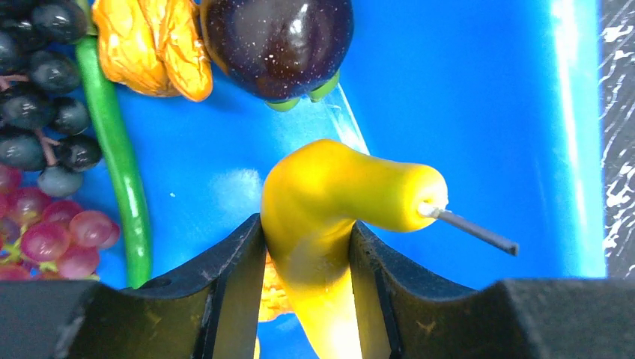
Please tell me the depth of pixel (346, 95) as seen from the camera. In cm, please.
19.2

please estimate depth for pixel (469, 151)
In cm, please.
12.3

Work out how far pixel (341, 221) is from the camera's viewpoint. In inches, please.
4.1

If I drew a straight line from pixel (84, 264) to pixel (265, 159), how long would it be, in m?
0.109

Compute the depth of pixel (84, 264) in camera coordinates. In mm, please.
161

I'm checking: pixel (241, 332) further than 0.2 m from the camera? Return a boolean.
False

